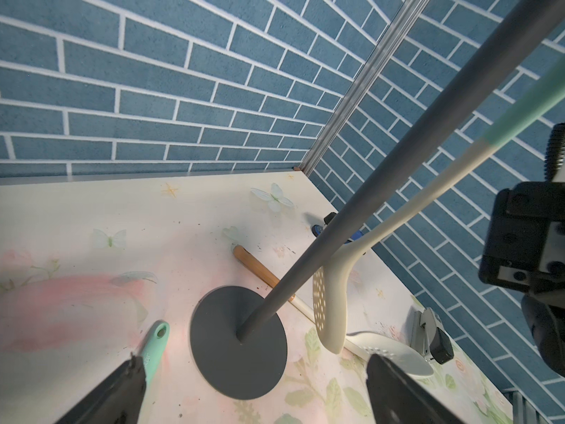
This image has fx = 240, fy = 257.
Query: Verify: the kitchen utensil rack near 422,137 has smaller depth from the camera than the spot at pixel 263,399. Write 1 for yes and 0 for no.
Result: 1
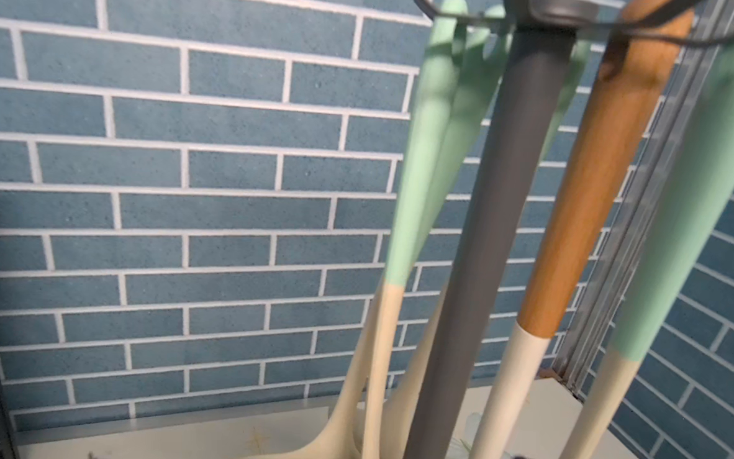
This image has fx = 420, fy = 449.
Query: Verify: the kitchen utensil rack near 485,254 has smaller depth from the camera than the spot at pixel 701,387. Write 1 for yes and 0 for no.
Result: 1
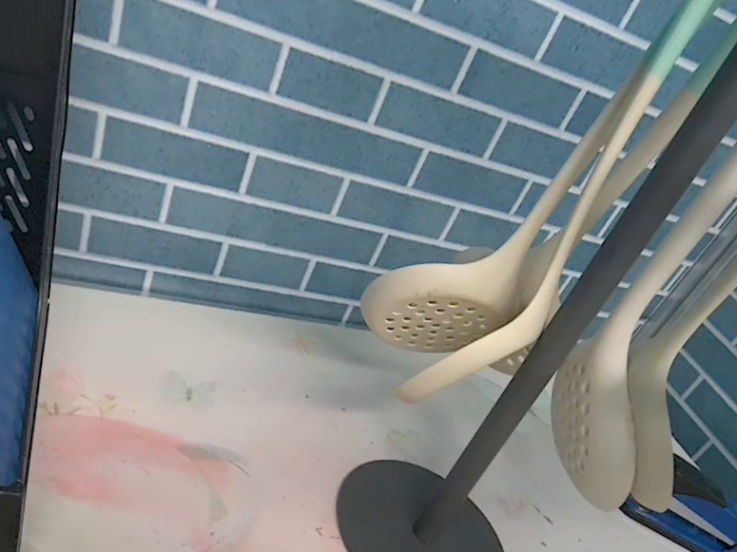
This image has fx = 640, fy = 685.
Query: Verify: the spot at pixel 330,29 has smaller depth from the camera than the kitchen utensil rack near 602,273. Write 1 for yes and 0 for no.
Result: 0
